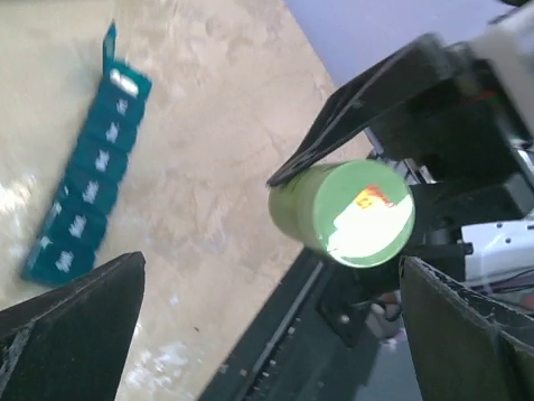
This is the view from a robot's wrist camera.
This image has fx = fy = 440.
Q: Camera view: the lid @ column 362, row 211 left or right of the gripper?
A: From what I can see, right.
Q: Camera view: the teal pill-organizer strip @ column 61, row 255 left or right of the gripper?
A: From what I can see, left.
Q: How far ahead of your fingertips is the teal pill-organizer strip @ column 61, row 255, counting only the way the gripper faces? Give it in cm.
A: 8.1 centimeters.
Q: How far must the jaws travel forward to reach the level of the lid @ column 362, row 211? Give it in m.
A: About 0.045 meters along the axis.
